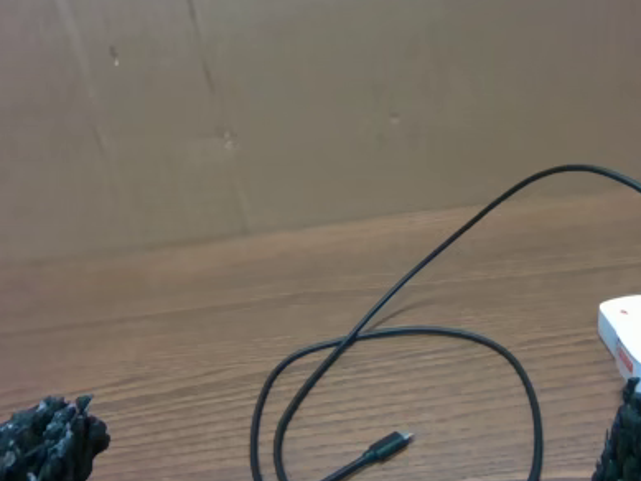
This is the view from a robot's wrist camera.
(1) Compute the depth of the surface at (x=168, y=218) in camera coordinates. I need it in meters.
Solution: Approx. 0.668 metres.
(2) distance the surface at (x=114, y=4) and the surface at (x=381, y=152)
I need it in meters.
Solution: Approx. 0.323 metres.
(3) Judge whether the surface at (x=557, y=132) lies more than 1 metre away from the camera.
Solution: No.
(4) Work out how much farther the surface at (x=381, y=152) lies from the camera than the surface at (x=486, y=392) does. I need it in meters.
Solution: Approx. 0.254 metres.
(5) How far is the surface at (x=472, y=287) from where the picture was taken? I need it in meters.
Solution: Approx. 0.462 metres.
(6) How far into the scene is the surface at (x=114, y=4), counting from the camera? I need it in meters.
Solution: Approx. 0.567 metres.
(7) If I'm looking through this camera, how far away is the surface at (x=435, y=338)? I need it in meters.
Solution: Approx. 0.411 metres.
